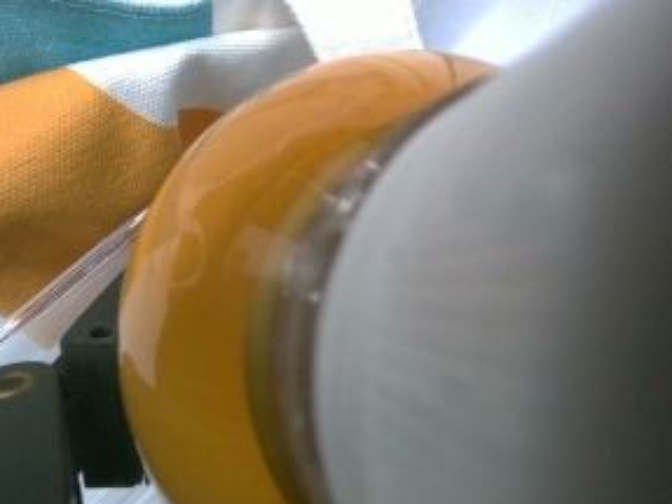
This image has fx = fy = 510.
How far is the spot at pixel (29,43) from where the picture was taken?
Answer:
Roughly 0.092 meters.
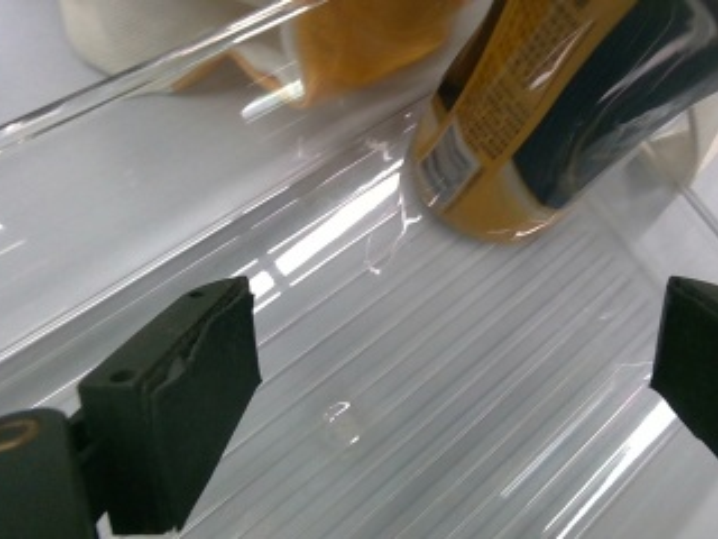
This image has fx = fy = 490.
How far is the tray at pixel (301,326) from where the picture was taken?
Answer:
Roughly 0.159 meters.
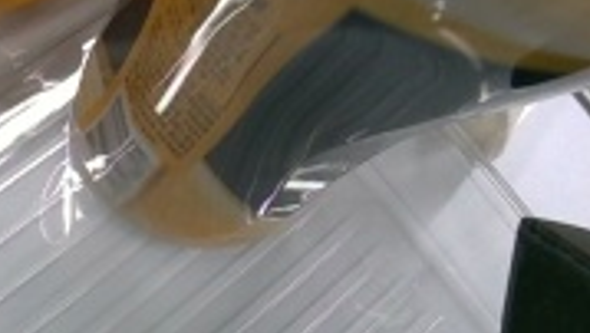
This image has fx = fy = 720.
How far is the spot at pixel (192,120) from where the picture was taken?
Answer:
Roughly 0.113 meters.
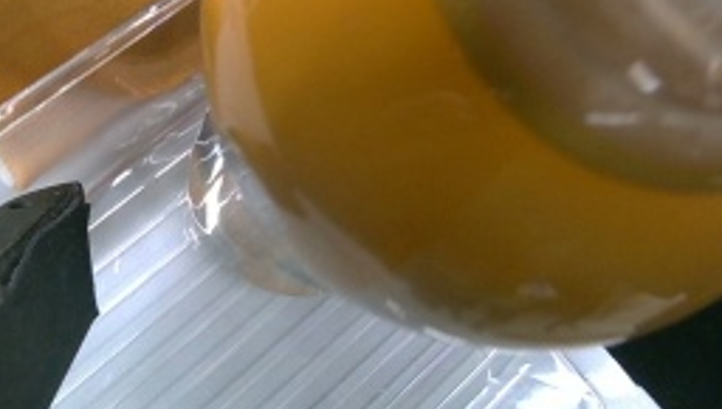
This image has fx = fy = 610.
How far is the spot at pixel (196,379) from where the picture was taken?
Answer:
Roughly 0.166 meters.
